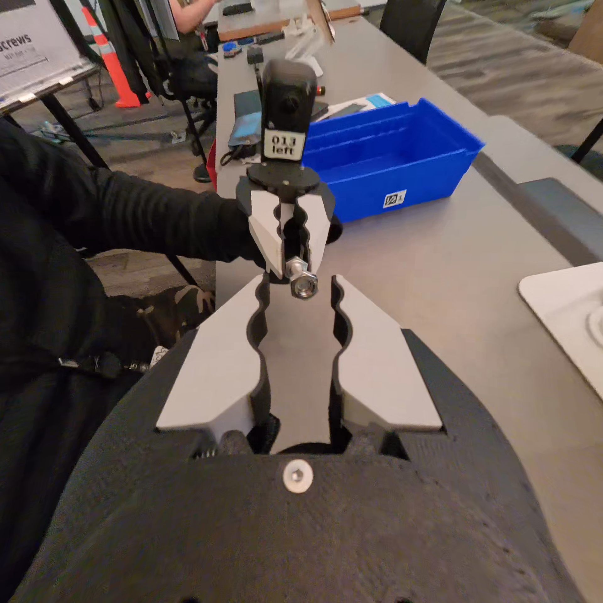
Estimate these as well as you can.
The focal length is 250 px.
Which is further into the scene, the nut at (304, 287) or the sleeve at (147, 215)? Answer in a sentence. Comparing the nut at (304, 287) with the sleeve at (147, 215), the object at greater depth is the sleeve.
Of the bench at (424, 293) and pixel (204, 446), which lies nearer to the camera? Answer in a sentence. Measured from the camera, the closer of the bench at (424, 293) and pixel (204, 446) is pixel (204, 446).
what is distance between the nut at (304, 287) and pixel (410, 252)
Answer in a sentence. The distance separating the nut at (304, 287) and pixel (410, 252) is roughly 356 mm.
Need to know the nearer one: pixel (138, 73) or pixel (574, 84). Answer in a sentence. Measured from the camera, the closer of pixel (138, 73) and pixel (574, 84) is pixel (138, 73).
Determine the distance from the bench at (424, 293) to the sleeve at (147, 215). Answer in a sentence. As the crow flies, the bench at (424, 293) to the sleeve at (147, 215) is 422 mm.
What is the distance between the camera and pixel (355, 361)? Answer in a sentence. The distance between the lens and pixel (355, 361) is 80 mm.
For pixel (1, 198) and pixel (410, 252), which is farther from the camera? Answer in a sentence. Out of pixel (1, 198) and pixel (410, 252), the one further from the camera is pixel (410, 252).
